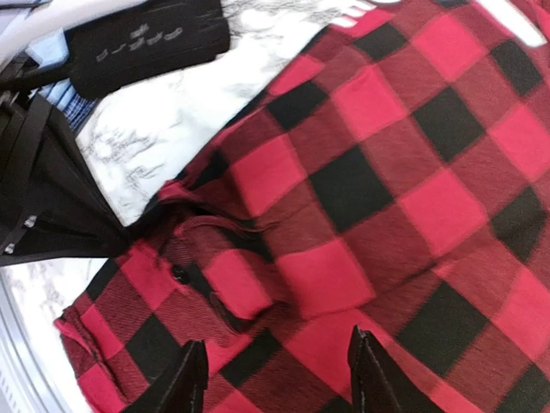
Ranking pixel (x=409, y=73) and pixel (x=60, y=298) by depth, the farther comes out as pixel (x=60, y=298).
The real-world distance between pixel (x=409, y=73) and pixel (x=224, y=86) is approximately 13 cm.
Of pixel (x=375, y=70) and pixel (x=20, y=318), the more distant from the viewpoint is pixel (x=20, y=318).
